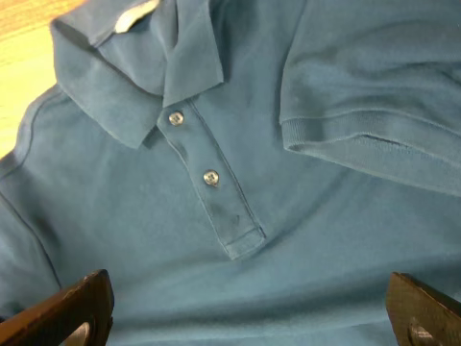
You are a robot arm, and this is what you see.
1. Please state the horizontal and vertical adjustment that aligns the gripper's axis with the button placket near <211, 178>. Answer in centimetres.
3.9 cm left; 4.5 cm down.
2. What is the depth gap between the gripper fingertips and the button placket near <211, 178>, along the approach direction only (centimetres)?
16.8 cm.
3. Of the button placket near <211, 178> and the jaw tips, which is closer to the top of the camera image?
The button placket near <211, 178>.
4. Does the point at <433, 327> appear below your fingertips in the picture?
Yes.
